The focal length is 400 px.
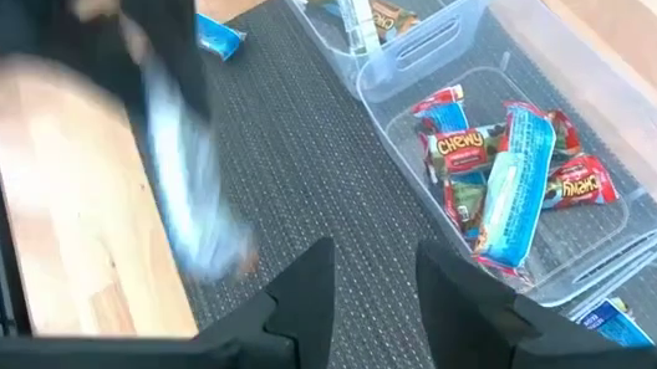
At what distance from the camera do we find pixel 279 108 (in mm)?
388

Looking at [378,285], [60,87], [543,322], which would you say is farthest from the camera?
[60,87]

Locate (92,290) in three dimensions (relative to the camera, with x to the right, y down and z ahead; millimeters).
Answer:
(-211, 95, 361)

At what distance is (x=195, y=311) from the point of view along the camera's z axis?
0.33m

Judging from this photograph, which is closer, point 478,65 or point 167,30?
point 167,30

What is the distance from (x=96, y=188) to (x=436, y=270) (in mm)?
402

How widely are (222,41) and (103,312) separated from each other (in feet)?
0.91

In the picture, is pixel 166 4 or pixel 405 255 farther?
pixel 405 255

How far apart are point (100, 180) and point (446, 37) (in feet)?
1.17

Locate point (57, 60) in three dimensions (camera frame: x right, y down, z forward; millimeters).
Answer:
(-118, -54, 180)

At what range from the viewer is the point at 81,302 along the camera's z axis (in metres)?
0.36

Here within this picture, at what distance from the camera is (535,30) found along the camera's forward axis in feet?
1.19

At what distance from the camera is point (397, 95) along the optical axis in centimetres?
36.6

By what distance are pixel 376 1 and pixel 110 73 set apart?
0.943 ft

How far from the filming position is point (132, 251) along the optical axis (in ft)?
1.20

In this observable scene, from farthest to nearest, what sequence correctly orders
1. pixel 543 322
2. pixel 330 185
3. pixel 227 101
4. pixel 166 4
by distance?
pixel 227 101 → pixel 330 185 → pixel 166 4 → pixel 543 322

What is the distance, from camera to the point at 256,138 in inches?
15.01

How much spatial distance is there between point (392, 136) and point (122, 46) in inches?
8.78

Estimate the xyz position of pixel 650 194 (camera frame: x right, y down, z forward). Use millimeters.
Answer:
(242, 7, 297)

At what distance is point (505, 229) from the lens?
23.9 cm

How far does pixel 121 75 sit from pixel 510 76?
305 mm

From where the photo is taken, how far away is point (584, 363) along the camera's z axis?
4.5 centimetres

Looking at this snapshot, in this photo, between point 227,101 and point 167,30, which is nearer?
point 167,30
